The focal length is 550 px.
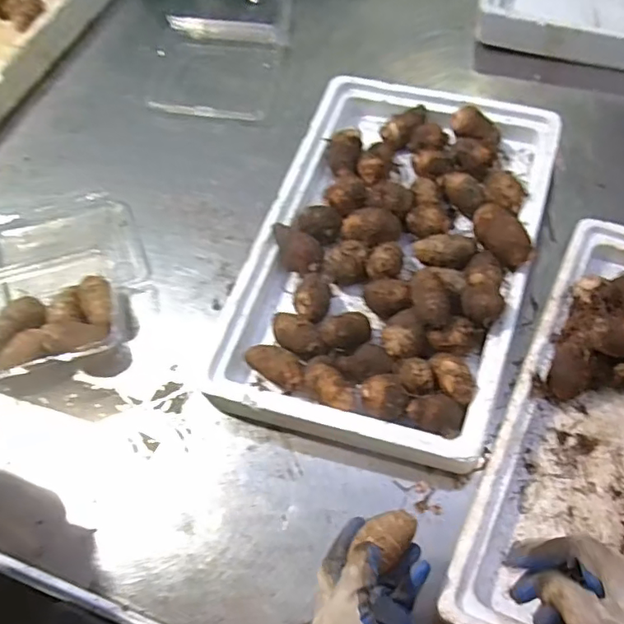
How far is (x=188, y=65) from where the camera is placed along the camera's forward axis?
3.067ft

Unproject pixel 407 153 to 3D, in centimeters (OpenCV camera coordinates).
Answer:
(12.8, -19.4, 74.5)

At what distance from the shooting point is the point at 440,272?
1.932ft

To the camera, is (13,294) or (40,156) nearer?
(13,294)

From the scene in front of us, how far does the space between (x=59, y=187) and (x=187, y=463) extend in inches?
17.76

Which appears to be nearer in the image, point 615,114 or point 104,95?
point 615,114

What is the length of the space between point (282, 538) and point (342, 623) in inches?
7.17

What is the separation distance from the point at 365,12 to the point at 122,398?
0.734 m

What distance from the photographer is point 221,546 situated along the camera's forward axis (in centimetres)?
53.7

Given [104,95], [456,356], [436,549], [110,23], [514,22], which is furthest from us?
[110,23]

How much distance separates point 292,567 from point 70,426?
0.298m

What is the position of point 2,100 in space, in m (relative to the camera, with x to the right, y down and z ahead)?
(-0.420, -0.278, 0.923)

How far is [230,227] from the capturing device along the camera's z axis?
2.503ft

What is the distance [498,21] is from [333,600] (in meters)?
0.824

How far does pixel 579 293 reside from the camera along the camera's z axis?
1.842ft

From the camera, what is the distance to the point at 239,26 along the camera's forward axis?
37.31 inches

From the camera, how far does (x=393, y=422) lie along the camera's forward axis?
0.530m

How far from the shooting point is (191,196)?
80.7 centimetres

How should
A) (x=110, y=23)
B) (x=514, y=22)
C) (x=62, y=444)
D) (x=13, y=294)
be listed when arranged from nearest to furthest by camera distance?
1. (x=62, y=444)
2. (x=13, y=294)
3. (x=514, y=22)
4. (x=110, y=23)

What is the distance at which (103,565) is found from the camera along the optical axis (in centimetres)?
54.4

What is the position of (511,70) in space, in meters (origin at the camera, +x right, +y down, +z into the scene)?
(0.301, -0.348, 0.864)

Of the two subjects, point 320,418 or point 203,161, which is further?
point 203,161

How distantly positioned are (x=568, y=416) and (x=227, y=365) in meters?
0.361
